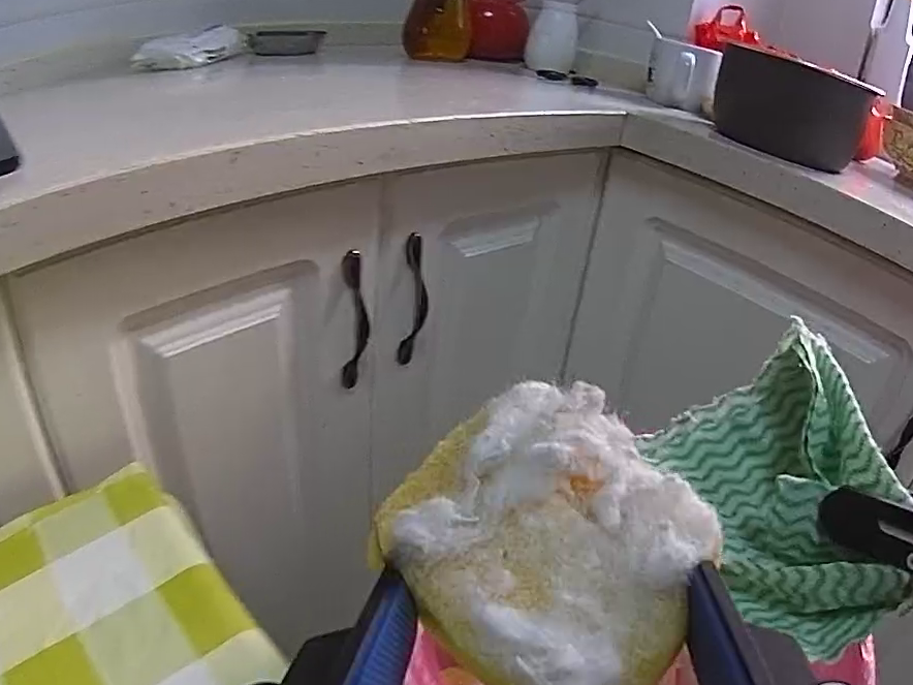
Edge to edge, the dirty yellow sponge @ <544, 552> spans 6.2 cm.
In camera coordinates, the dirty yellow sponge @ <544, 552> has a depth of 11.4 cm.
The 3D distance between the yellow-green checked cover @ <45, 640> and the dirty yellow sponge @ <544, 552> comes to 32.5 cm.
